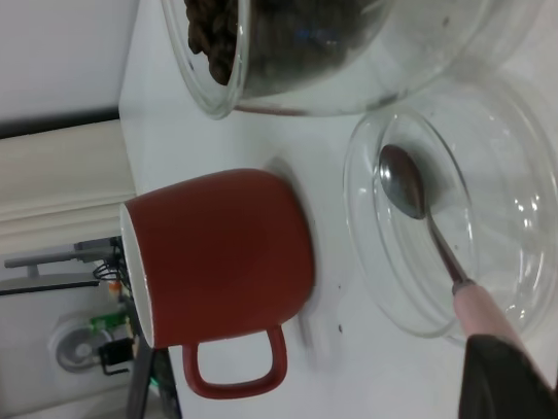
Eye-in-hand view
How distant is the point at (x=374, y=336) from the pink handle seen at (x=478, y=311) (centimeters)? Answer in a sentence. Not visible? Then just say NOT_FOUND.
The pink handle seen at (x=478, y=311) and the point at (x=374, y=336) are 14.4 cm apart.
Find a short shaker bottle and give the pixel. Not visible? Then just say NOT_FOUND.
NOT_FOUND
